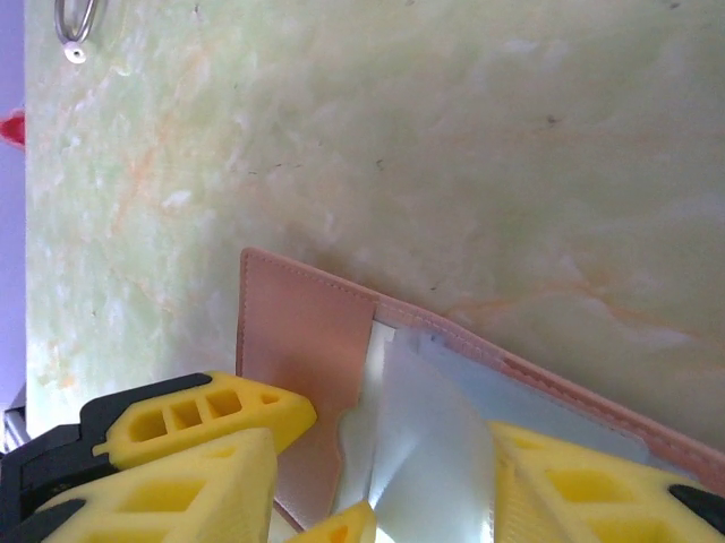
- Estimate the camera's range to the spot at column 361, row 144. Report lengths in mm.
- 145 millimetres.
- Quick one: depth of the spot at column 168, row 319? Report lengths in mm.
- 239 millimetres.
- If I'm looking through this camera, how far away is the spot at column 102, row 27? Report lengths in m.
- 0.279 metres.
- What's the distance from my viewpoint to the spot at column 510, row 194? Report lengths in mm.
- 113 millimetres.
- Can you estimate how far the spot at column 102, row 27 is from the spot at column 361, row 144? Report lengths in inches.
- 9.6 inches.
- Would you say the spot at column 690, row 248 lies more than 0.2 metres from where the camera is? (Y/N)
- N.
